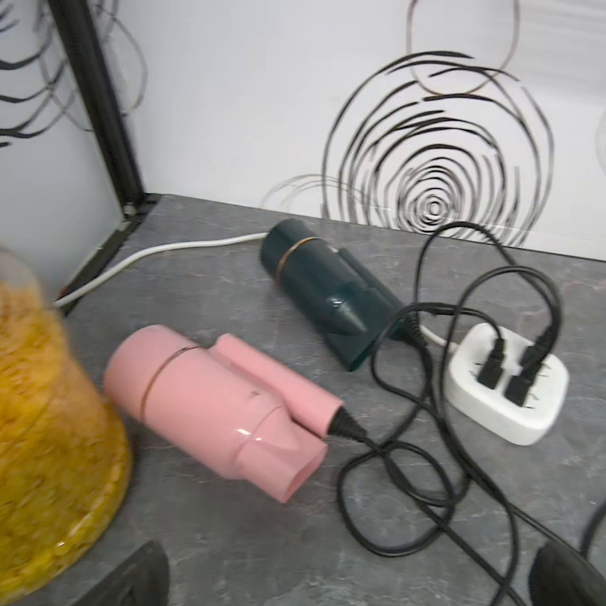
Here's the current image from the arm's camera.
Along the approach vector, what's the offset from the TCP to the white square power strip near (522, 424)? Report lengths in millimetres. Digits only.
188
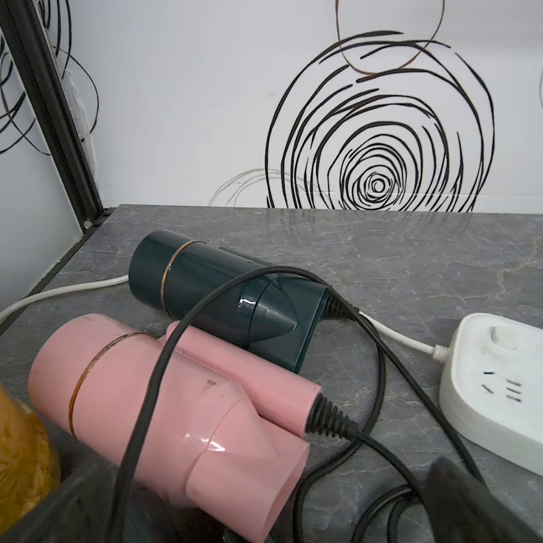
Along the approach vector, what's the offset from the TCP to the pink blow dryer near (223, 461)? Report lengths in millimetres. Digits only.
37
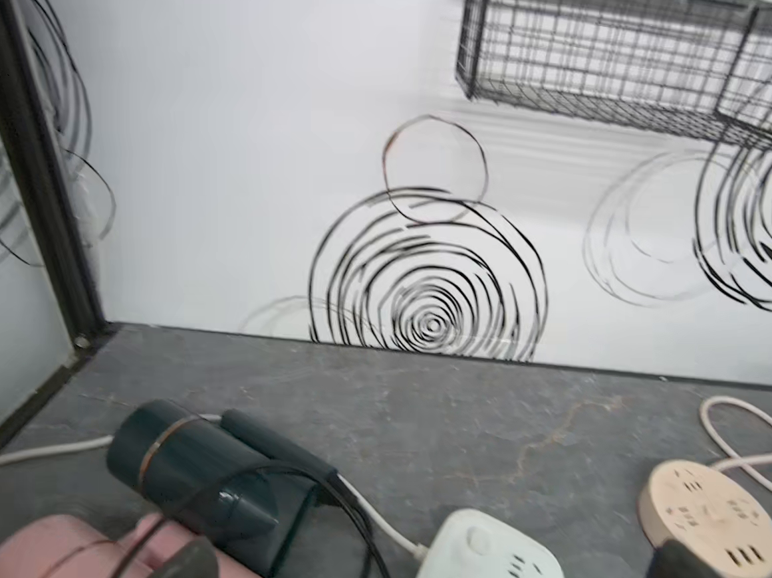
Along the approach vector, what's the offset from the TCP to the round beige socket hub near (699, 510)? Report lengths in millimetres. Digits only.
214
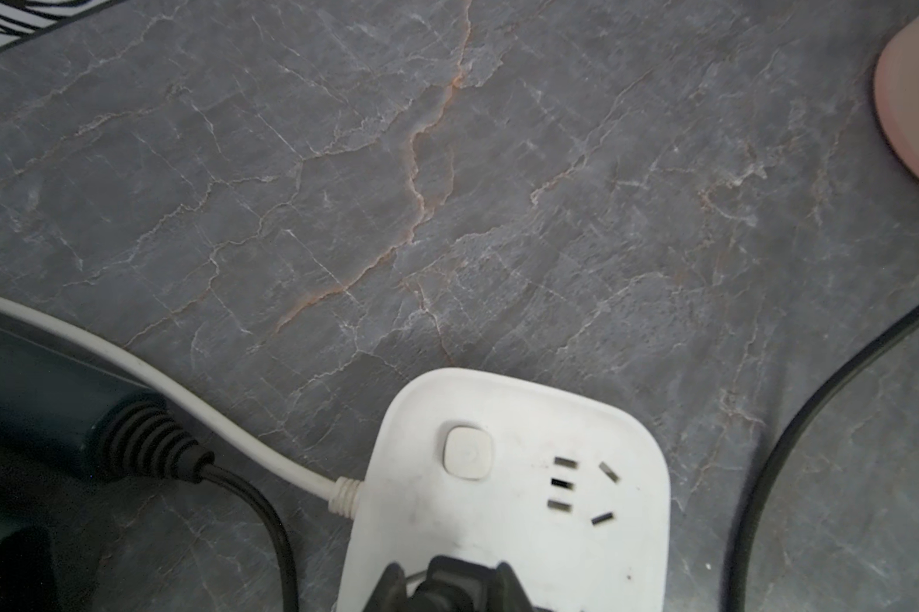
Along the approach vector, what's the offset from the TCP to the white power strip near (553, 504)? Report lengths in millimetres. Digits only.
28
